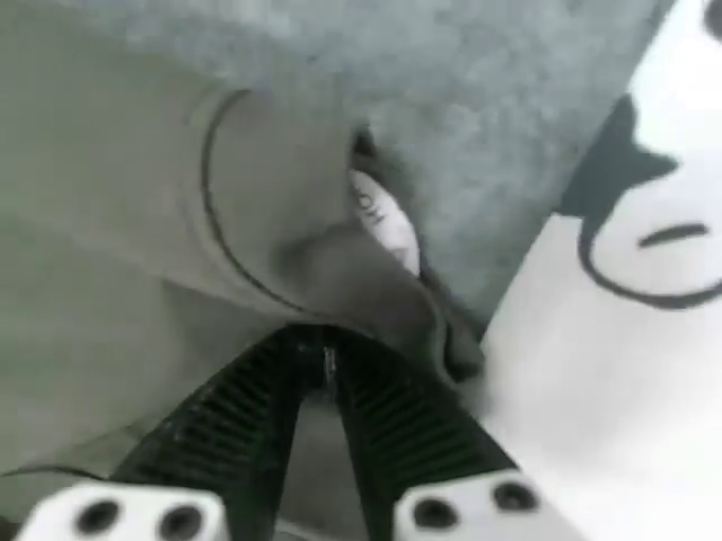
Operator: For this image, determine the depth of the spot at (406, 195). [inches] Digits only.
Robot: 3.9
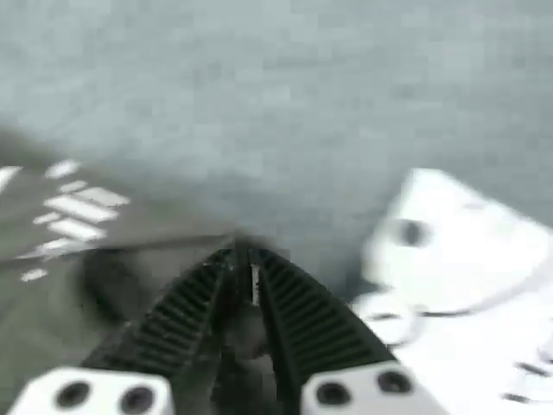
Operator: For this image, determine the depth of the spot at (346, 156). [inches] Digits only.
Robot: 5.7
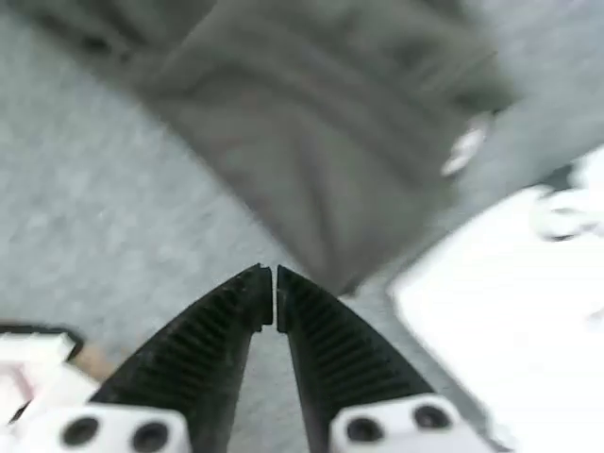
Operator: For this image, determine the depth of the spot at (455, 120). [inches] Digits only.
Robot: 7.8
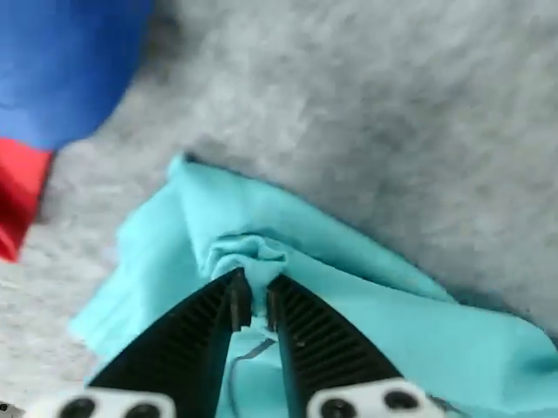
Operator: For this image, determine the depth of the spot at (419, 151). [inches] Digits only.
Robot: 4.2
